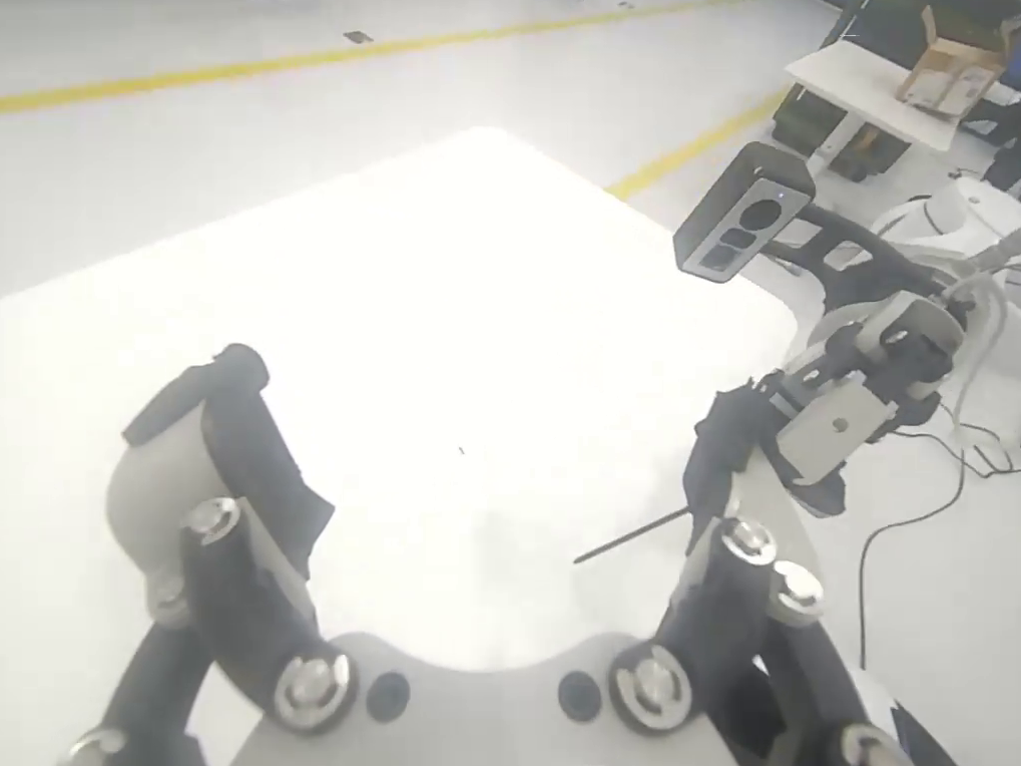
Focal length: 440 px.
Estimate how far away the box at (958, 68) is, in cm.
153.1
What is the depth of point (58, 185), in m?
1.37
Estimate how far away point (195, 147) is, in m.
1.59
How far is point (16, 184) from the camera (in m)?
1.34
